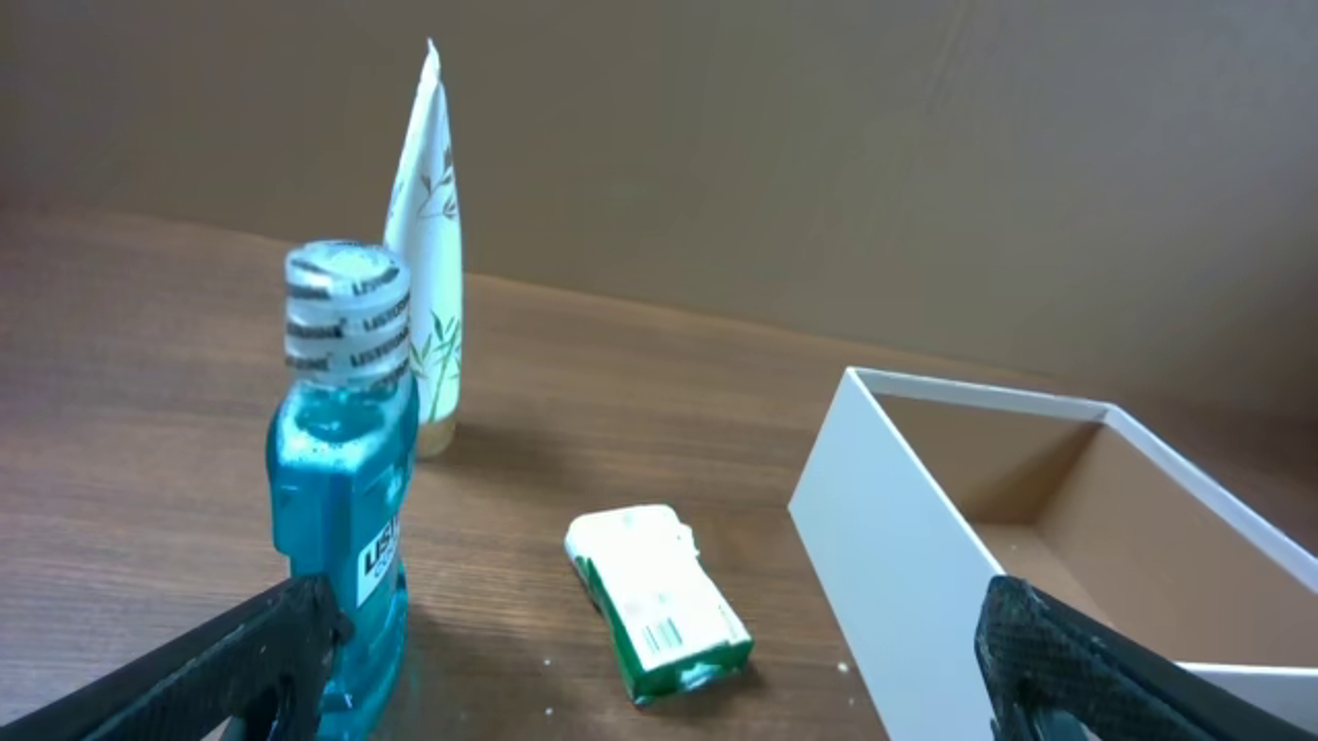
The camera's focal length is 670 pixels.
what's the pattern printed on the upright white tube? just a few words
green leafy bamboo-like sprigs
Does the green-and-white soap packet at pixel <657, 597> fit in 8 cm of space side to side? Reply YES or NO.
YES.
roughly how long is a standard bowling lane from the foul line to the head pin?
it's about 60 feet, or a little over 18 metres.
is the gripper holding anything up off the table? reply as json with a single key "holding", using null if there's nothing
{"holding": null}
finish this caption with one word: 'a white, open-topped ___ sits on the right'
box
